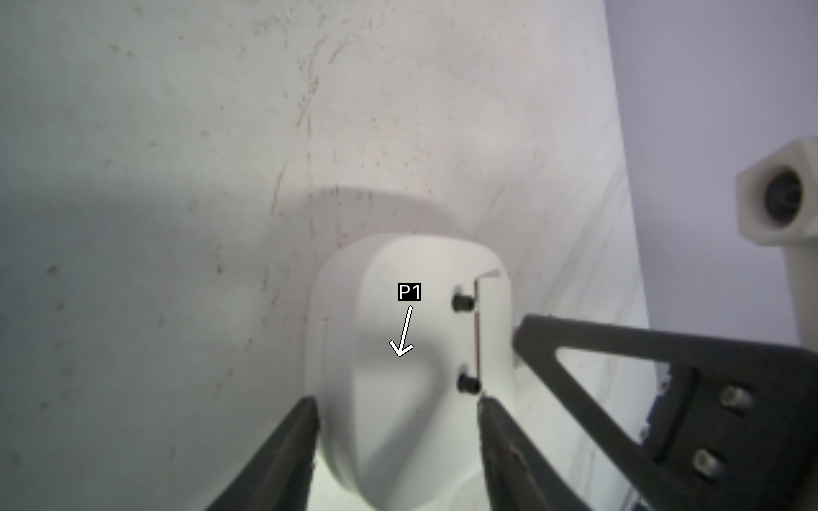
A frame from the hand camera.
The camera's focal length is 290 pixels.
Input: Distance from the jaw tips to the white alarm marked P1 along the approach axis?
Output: 0.009 m forward.
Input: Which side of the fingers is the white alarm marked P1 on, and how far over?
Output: Approximately 0.001 m left.
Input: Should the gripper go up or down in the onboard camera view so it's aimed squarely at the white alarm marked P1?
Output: Up, toward the white alarm marked P1.
